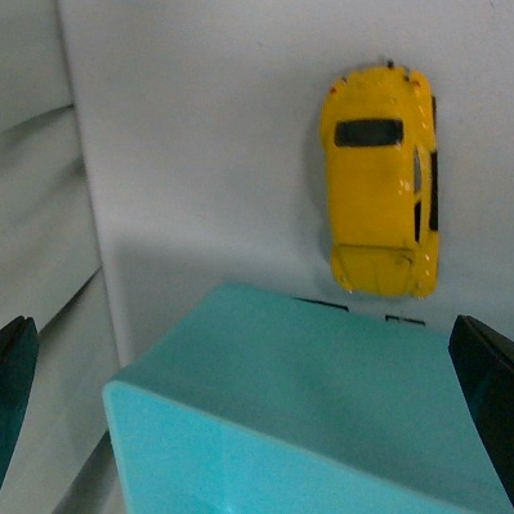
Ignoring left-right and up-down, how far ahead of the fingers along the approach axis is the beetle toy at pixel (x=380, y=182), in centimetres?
10.4 cm.
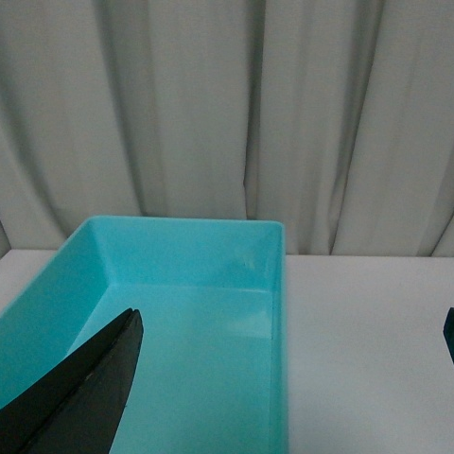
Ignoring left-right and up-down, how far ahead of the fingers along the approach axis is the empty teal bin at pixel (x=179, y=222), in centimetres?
32.2 cm.
